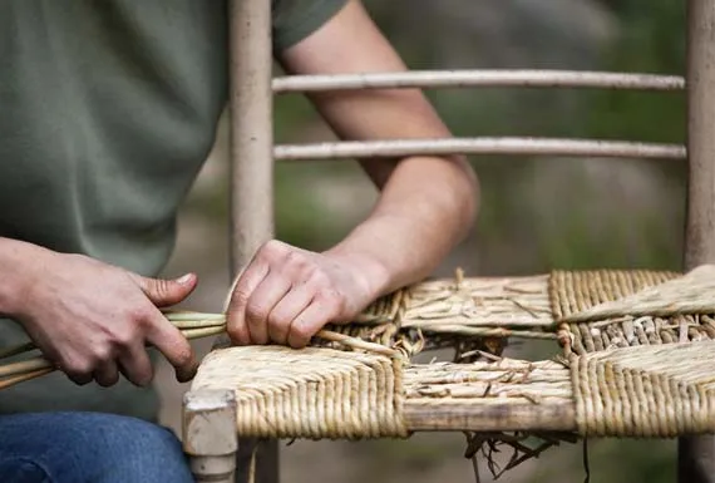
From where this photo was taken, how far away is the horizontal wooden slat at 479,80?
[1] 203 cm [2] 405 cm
[1]
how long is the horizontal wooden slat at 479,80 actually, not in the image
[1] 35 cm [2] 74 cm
[1]
